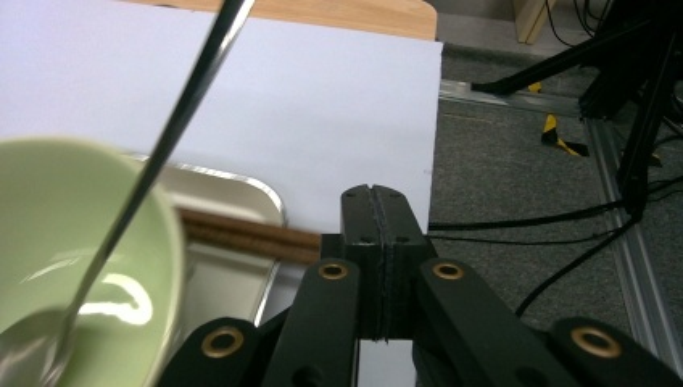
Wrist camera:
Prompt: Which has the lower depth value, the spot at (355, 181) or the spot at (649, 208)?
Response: the spot at (355, 181)

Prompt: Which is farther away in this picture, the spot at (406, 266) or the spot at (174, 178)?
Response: the spot at (174, 178)

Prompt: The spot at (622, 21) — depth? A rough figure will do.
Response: 0.88 meters

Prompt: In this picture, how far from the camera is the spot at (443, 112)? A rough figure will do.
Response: 1.07 meters

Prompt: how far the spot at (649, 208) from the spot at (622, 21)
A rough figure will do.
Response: 0.48 meters

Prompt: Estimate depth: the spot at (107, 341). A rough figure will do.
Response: 0.13 meters

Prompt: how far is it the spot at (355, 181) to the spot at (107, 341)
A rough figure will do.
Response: 0.13 meters

